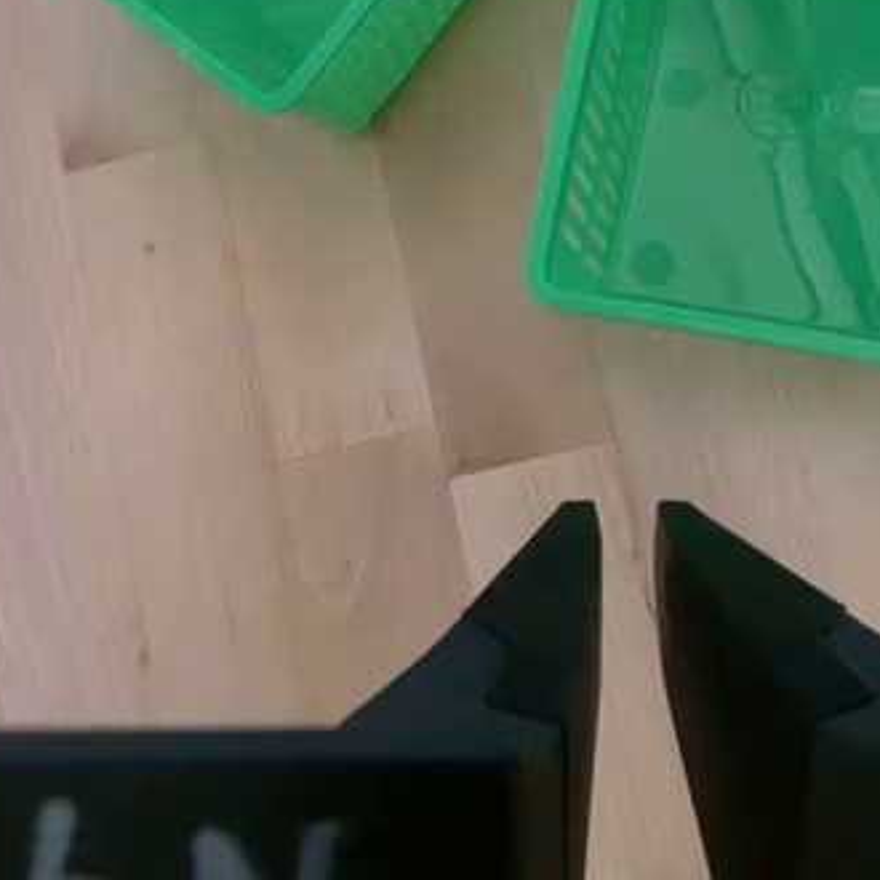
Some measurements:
Please say if the green basket near <841, 116> is on the left or right of the tool.
=> Right
How far does the TCP still need to travel forward to reach the level of the green basket near <841, 116> (inches)?
=> 5.9 in
Self-check: in my camera frame, up or down to aim at the green basket near <841, 116>?
=> Up
